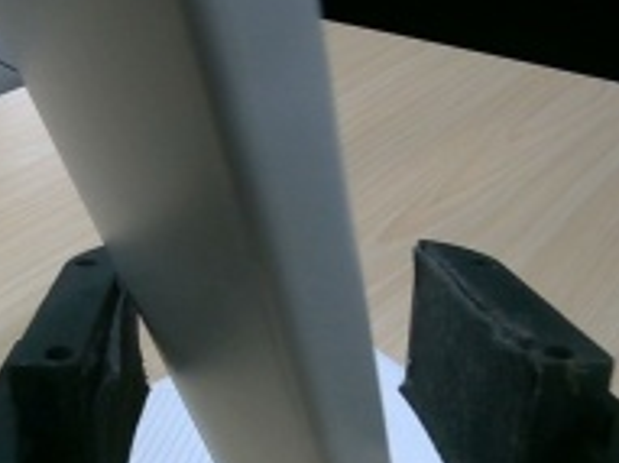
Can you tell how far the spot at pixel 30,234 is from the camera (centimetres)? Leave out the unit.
37.6
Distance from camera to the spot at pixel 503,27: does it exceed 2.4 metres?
Nope.
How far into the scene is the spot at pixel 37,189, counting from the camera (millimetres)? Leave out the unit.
419
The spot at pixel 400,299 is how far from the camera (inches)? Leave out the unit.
13.2
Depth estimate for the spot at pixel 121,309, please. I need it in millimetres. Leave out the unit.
86
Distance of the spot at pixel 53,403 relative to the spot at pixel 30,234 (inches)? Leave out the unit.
13.1
